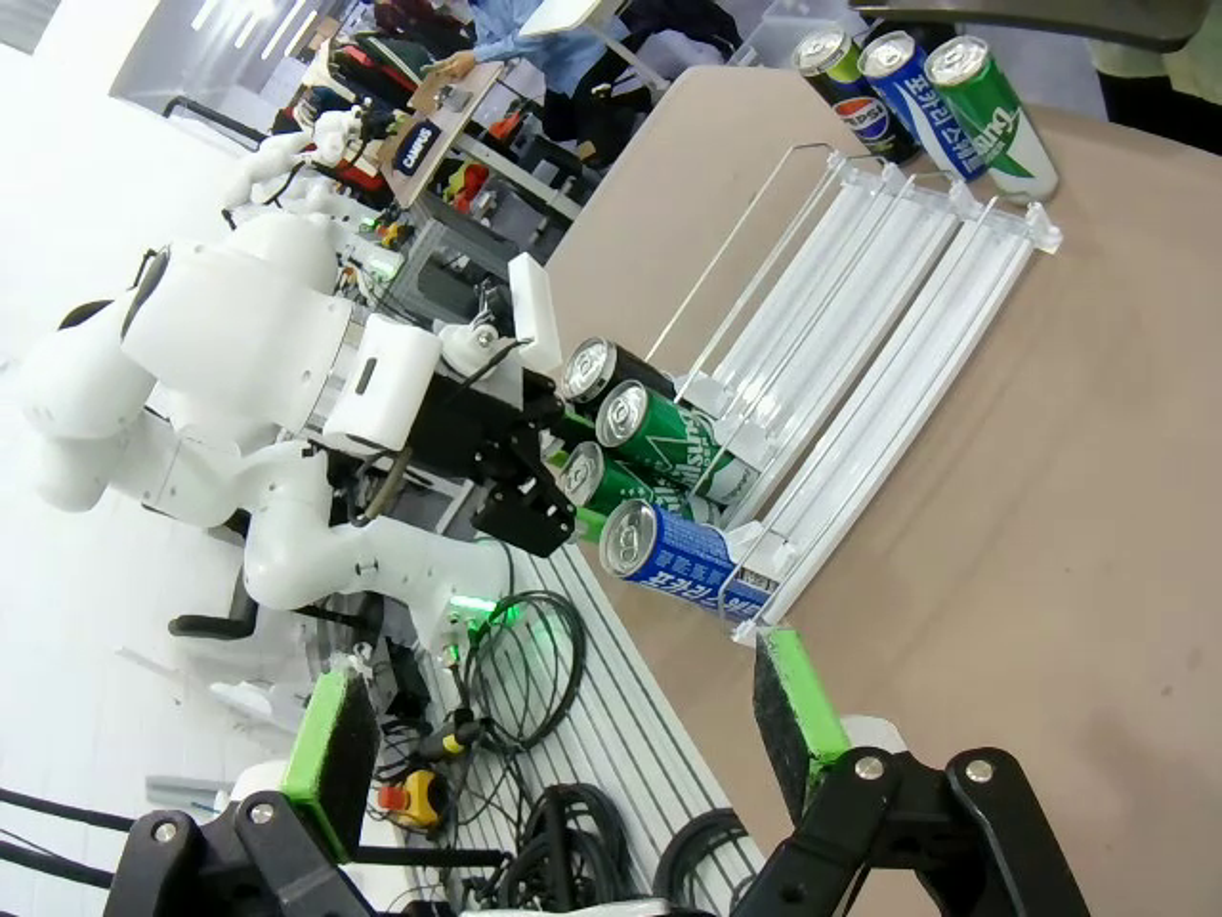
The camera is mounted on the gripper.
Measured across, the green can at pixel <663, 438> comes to 5 centimeters.
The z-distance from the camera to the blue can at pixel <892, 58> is 42 centimeters.
